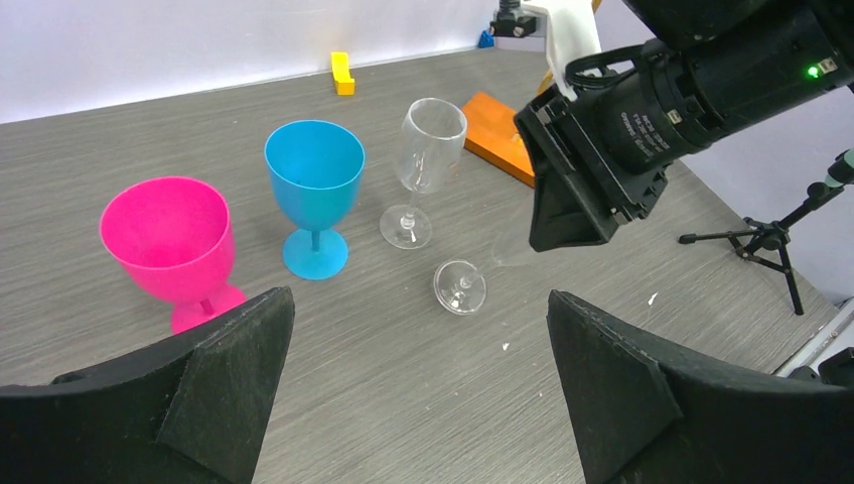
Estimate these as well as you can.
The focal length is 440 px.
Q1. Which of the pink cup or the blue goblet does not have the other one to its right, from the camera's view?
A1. The blue goblet

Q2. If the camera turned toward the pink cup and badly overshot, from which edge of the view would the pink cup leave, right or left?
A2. Right

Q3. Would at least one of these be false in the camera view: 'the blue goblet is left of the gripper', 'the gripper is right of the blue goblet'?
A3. No

